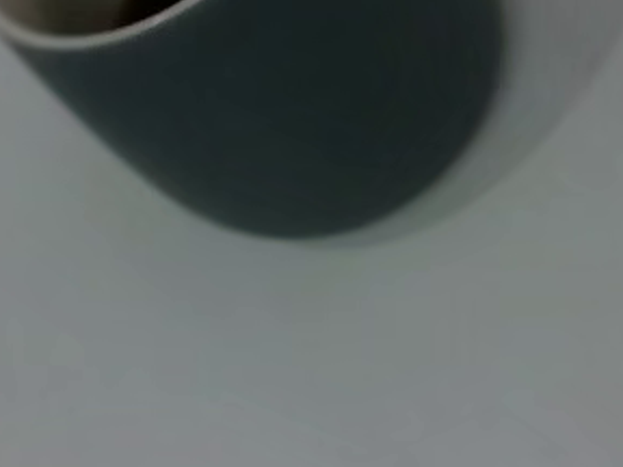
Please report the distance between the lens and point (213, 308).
Roughly 12.0 inches.
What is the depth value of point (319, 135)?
Roughly 10.2 inches.
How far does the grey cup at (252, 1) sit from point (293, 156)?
Roughly 1.7 inches.
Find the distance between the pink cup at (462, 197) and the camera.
The camera can't see the pink cup from here.
